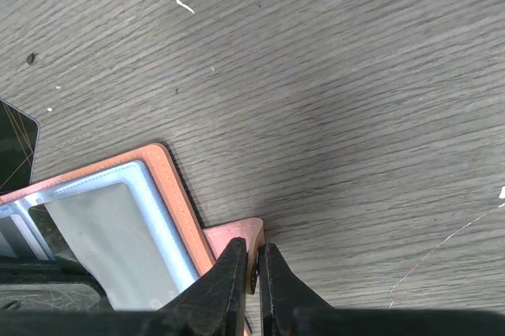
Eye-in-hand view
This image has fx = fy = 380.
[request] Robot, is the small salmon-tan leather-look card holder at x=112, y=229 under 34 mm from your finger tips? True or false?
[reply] false
